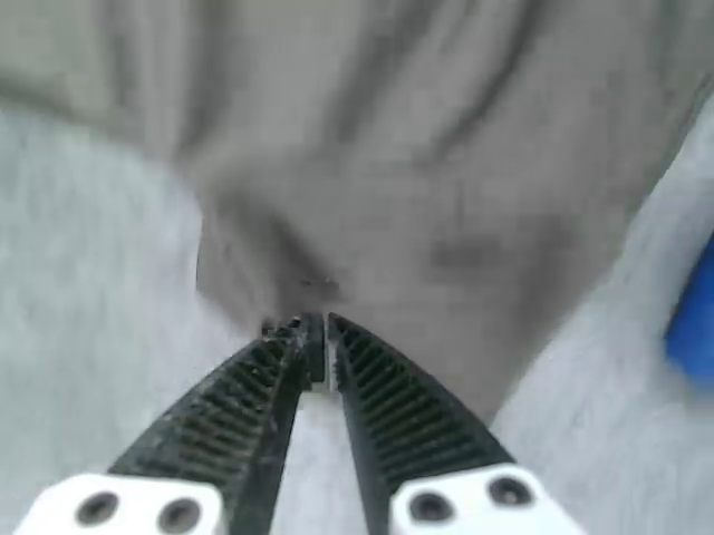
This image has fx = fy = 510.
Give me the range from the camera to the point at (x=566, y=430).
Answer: Approx. 19.3 cm.
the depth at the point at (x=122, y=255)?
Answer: Approx. 17.3 cm.
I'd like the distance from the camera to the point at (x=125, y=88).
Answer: Approx. 15.7 cm.
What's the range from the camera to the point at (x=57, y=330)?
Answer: Approx. 18.2 cm.
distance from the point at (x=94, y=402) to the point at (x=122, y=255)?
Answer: Approx. 6.0 cm.
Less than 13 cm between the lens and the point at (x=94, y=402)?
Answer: No.
